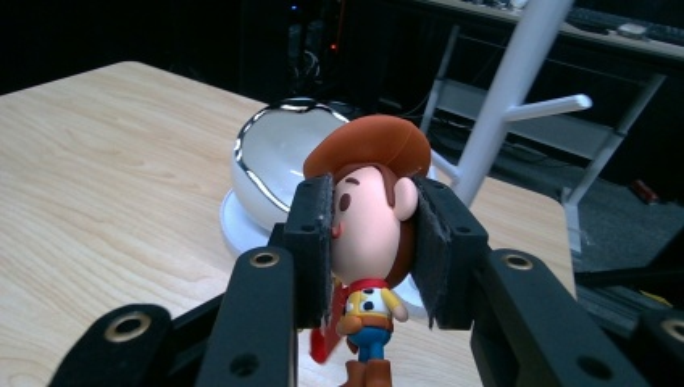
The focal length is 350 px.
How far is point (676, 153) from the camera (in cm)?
165.7
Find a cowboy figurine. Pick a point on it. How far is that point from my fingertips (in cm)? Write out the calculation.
Where the fingertips would meet: pixel (368, 220), depth ~ 11.2 cm
Cowboy figurine: pixel (373, 152), depth ~ 10.3 cm
Ahead = object depth - fingertip depth = 10.3 - 11.2 = -0.9 cm
Right of the fingertips ~ 0.1 cm
Down from the fingertips ~ -2.1 cm
Total distance = sqrt(ahead**2 + right**2 + down**2) = sqrt((-0.9)**2 + 0.1**2 + (-2.1)**2) = 2.3 cm
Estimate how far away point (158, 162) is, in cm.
44.2
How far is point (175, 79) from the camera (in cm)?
63.7
